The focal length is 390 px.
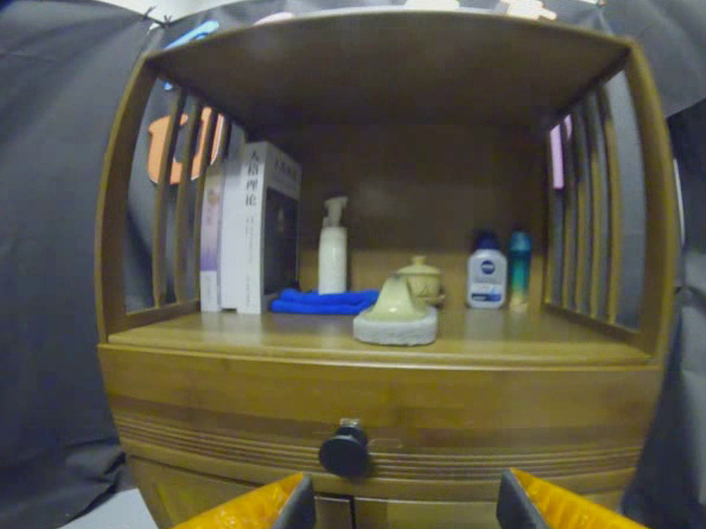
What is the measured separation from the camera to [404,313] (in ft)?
1.06

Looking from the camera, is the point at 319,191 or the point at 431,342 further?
the point at 319,191

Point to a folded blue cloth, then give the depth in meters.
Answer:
(322, 301), 0.508 meters

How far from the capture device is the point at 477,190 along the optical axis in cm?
62.2

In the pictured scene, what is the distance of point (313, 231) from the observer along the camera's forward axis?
0.67 m

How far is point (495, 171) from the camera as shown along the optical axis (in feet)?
2.03

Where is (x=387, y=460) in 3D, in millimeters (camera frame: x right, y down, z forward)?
(25, 183, 279)

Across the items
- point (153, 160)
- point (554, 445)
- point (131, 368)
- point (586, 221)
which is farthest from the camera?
point (153, 160)

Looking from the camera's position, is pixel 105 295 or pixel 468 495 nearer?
pixel 468 495

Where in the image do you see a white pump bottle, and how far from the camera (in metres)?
(332, 247), 0.608 metres

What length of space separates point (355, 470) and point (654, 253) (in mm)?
331

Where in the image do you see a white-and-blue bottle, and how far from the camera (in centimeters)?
[485, 273], 57.9 centimeters

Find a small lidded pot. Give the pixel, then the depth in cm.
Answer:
[421, 279], 55.5 cm

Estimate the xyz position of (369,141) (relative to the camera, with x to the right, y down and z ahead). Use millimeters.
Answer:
(22, -250, 655)

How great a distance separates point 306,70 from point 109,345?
0.44 meters

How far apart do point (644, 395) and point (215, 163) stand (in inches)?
24.41

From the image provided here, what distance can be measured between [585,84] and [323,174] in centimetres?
44.7

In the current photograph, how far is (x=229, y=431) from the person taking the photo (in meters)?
0.31

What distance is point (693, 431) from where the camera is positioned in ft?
1.70

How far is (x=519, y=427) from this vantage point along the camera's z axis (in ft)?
0.86

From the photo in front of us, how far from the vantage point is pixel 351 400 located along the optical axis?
287 millimetres
